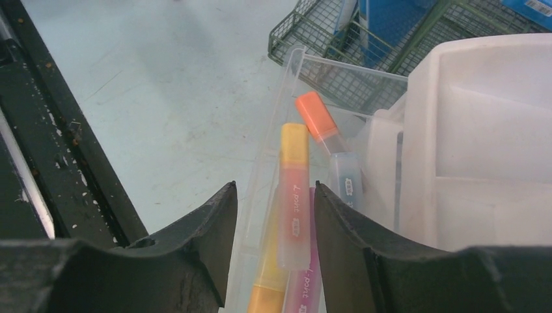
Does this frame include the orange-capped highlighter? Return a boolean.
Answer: True
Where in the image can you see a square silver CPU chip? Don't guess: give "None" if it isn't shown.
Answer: None
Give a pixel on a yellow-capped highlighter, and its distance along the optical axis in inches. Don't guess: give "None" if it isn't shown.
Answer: (294, 195), 8 inches
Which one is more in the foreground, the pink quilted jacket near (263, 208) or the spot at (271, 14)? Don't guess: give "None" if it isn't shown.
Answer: None
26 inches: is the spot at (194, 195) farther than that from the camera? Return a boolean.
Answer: False
